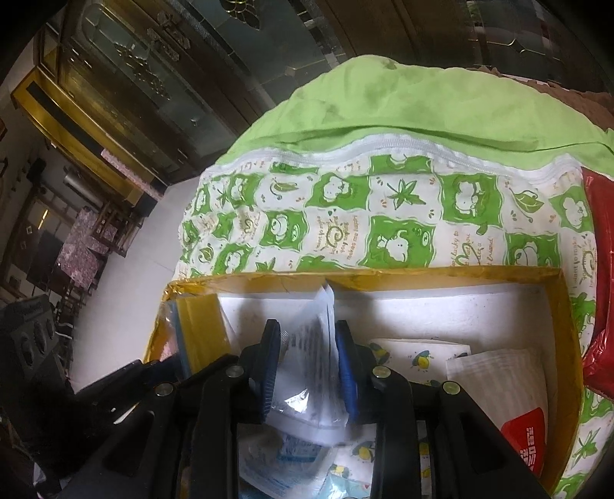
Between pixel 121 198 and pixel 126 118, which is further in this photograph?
pixel 121 198

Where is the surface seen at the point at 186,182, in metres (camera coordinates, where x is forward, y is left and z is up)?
(1.884, 1.081, 0.758)

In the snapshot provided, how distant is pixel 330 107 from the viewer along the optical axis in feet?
0.642

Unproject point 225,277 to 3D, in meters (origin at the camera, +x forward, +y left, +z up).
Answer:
(0.157, 0.054, -0.009)

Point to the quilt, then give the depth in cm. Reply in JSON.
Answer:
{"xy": [383, 215], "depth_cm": 14.8}

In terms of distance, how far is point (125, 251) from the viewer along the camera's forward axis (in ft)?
6.727

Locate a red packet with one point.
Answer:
(603, 268)

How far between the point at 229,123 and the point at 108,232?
214.0cm

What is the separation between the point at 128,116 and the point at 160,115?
0.443 metres

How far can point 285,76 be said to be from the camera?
0.736 meters

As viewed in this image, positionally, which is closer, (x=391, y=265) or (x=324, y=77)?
(x=391, y=265)

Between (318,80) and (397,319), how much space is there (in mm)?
275

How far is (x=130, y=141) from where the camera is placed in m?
1.544

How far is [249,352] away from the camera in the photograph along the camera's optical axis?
95mm

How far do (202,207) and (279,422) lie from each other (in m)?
0.249

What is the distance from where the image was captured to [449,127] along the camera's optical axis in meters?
0.130

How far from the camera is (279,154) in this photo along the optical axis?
0.201m

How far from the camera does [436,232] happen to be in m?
0.133

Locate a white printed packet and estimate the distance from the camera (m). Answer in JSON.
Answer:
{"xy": [310, 345], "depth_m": 0.118}

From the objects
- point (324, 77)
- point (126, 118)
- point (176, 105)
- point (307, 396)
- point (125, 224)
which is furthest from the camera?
point (125, 224)

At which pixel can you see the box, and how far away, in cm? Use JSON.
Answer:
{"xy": [460, 276], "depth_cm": 9.6}
